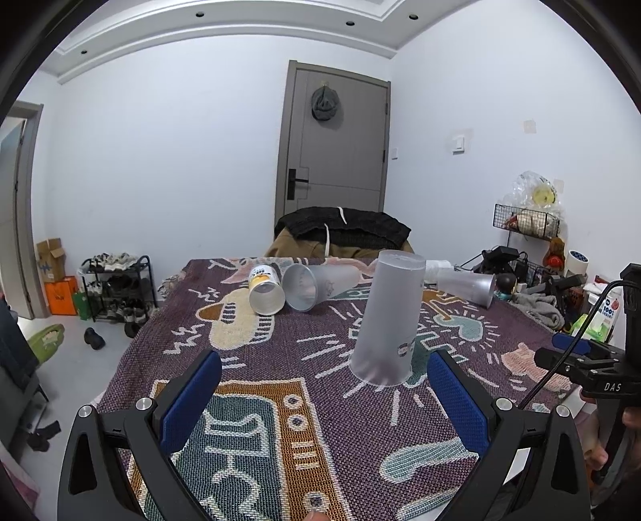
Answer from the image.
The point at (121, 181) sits 133 centimetres from the camera.
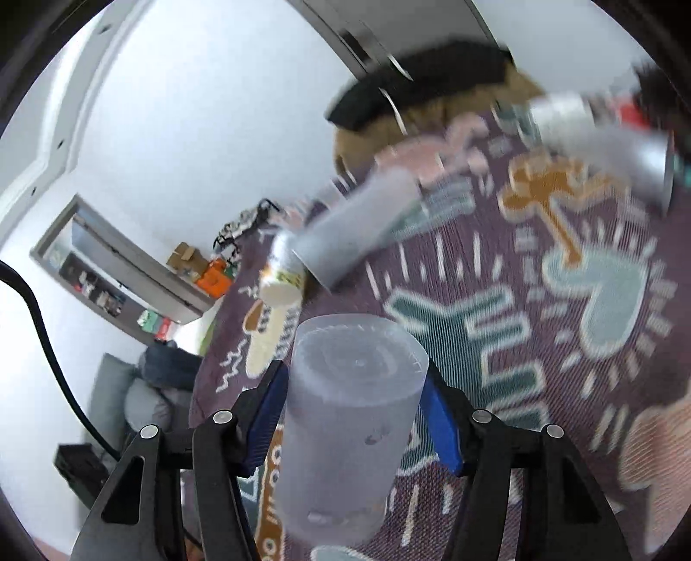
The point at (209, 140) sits 145 centimetres from the camera.
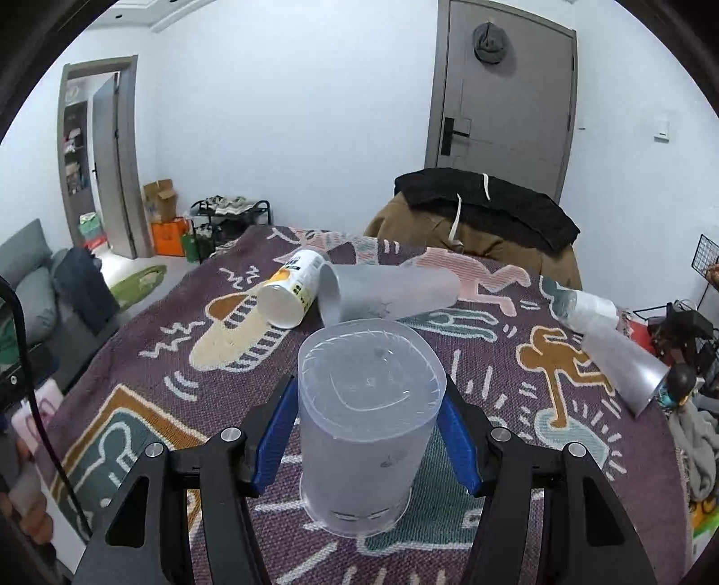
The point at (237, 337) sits 32 centimetres from the camera.
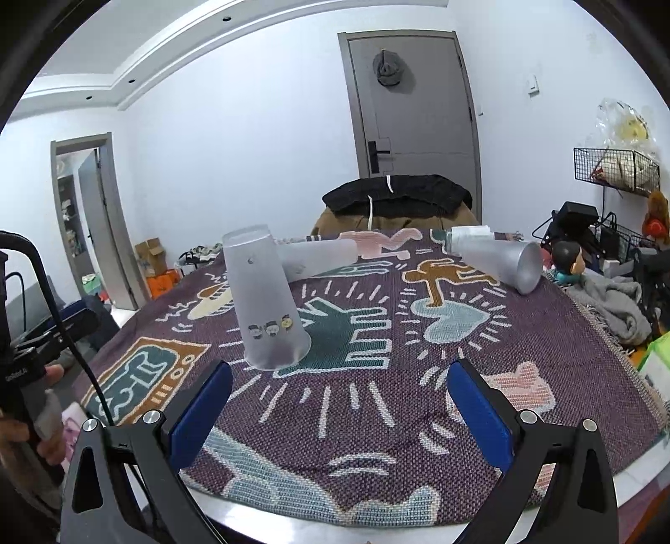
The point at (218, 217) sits 201 centimetres from the camera.
